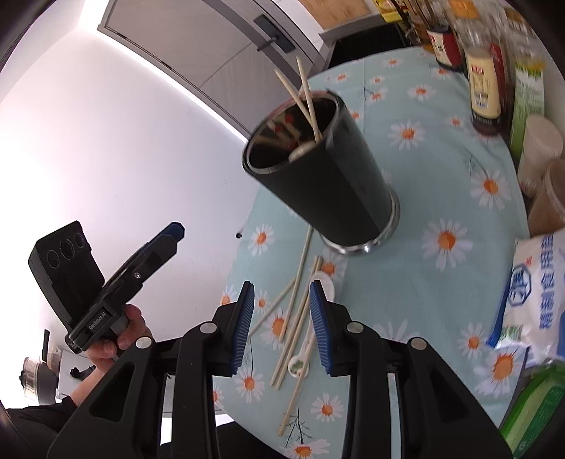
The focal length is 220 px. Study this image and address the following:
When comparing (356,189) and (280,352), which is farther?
(280,352)

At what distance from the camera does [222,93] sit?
1243 mm

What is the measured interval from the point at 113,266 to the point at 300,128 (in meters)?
1.38

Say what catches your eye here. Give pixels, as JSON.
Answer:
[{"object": "salt bag", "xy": [533, 290]}, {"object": "green packet", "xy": [529, 405]}]

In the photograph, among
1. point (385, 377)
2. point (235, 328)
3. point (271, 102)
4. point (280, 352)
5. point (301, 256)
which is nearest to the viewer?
point (385, 377)

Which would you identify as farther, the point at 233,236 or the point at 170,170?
the point at 233,236

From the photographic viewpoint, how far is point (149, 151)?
45.53 inches

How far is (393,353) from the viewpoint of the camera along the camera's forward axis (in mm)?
63

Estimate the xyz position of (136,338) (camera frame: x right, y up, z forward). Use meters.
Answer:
(-0.150, -0.108, 0.170)

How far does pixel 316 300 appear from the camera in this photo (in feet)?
0.33

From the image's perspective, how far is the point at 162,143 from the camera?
3.989ft

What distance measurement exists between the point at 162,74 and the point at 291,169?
1.67 m

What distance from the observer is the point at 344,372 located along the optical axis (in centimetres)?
6.4

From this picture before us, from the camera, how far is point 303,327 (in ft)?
0.85

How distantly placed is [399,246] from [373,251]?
0.03m

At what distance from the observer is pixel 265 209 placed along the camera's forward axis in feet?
1.35

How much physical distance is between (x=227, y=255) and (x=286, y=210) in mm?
1376

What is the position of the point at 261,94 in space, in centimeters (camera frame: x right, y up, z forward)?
(-12.1, 92.0, 120.8)
